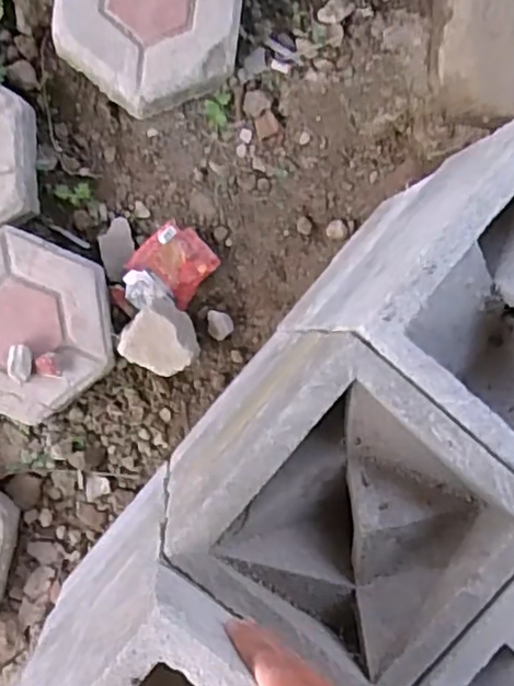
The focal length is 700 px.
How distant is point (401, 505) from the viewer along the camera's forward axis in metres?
0.50

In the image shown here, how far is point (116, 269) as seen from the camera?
2.750ft

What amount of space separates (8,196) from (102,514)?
38.9 centimetres

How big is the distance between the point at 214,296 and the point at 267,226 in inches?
4.17

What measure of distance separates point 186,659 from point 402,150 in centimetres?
67.3

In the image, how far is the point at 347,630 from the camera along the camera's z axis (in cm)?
51.7

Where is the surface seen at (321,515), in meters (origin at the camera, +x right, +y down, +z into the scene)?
(0.048, 0.130, 0.513)

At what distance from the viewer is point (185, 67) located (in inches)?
31.48

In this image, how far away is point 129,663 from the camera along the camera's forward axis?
1.183 ft

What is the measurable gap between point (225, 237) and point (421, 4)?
0.35 metres

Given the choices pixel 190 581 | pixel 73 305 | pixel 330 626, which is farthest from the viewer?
pixel 73 305

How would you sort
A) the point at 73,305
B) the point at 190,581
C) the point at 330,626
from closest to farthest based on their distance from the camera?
the point at 190,581 < the point at 330,626 < the point at 73,305

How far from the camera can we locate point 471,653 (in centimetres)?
47.7

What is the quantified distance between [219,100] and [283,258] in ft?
0.64

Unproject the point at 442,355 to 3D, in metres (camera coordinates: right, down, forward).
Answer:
(0.134, 0.010, 0.511)

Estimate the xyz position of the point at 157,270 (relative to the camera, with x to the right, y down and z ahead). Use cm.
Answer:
(-11.8, -8.4, 83.2)

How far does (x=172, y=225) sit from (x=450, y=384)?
1.489 ft

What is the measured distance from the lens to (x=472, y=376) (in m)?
0.54

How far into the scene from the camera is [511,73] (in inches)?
31.06

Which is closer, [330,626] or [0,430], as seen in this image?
[330,626]

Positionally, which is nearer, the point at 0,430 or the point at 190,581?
the point at 190,581

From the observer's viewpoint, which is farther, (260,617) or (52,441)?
(52,441)

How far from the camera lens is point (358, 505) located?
0.49 metres
